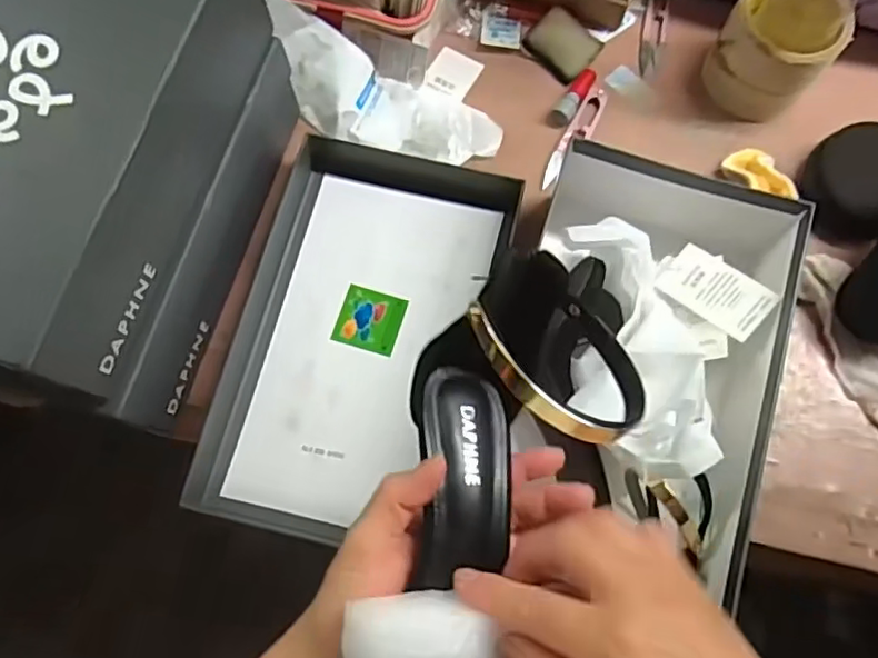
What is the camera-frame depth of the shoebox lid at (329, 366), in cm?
53.4
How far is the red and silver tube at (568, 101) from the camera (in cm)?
59.5
